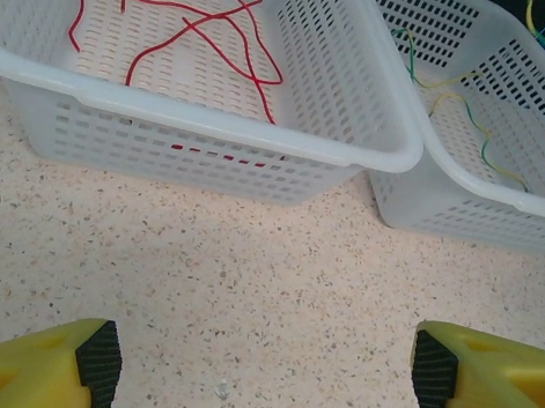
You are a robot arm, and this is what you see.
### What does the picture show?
Two white perforated plastic baskets holding thin coloured wires sit on a speckled surface, with two yellow-and-black gripper fingers at the bottom edges.

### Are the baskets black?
No, they're white.

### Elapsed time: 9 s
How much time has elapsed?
9 seconds

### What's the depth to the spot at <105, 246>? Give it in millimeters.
269 mm

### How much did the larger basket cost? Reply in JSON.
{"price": null, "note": "can't tell from the photo"}

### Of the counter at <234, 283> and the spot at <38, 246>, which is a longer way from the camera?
the counter at <234, 283>

